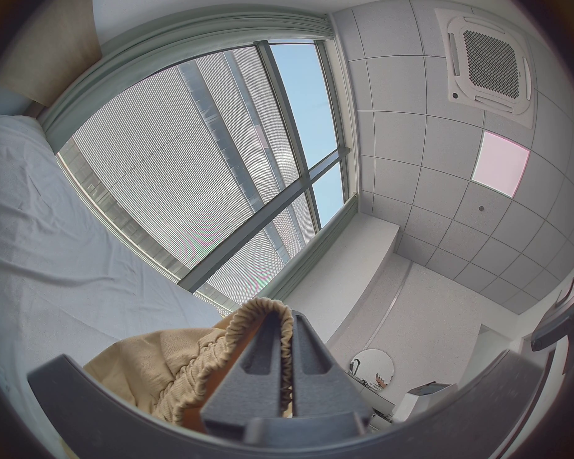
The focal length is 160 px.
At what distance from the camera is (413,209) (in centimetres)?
196.3

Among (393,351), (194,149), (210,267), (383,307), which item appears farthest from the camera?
(383,307)

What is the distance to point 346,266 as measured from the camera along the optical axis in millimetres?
2168

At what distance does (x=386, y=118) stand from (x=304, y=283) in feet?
7.660

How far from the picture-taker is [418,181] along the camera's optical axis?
5.430 ft

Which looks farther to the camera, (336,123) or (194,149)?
(336,123)

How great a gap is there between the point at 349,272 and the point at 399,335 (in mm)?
1312

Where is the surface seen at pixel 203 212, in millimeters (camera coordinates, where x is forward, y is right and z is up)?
(1181, -656, 132)

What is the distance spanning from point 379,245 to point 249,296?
1973 mm

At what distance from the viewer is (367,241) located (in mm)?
2370

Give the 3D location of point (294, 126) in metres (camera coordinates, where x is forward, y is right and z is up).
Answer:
(1.416, 0.078, 1.008)

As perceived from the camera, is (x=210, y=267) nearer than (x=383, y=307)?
Yes

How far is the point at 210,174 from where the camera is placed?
111.1 cm

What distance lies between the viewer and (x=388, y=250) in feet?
7.112

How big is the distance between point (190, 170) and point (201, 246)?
63.1cm

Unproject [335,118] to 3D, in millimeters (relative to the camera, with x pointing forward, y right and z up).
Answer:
(1853, 654, 1479)

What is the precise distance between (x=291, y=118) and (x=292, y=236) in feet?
4.299

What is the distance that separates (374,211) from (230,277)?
2455 millimetres

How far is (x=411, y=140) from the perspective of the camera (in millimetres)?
1411

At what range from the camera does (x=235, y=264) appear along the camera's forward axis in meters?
1.482

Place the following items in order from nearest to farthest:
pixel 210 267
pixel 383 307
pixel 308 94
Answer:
pixel 210 267 < pixel 308 94 < pixel 383 307

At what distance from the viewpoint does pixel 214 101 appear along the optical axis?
89.5 centimetres

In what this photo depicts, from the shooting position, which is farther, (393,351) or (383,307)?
(383,307)
